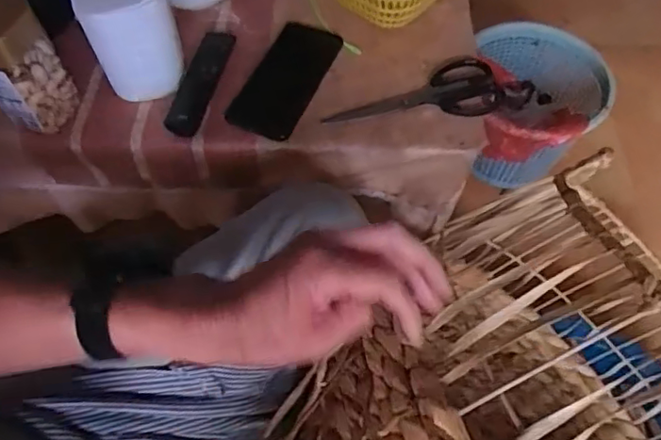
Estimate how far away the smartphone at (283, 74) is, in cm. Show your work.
Edges: (315, 26), (251, 132)
True span parallel to the image plane ≈ 14.1 cm
Span in pixels = √((315 - 251)² + (132 - 26)²) = 124 px
Focal length ≈ 580 px
Depth = focal length × true span / span in pixels = 580 × 14.1 / 124 = 66.0 cm
